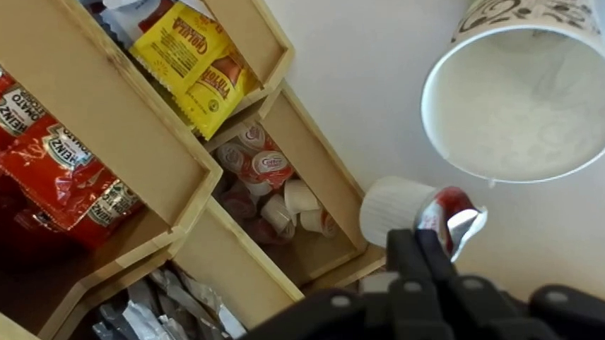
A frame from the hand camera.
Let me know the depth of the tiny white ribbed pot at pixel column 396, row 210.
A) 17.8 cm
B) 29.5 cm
A
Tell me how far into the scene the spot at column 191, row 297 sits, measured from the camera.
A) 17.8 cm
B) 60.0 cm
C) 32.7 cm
C
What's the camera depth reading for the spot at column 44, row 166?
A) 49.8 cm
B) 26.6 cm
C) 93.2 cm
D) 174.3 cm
B
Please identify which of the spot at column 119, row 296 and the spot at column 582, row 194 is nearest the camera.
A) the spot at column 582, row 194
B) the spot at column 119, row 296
B
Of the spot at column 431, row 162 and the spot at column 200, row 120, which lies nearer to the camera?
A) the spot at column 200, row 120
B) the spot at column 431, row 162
A
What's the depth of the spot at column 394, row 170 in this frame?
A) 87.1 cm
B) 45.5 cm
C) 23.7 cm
B
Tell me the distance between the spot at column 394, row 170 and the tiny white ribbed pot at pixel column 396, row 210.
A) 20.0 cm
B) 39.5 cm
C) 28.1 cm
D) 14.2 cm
C
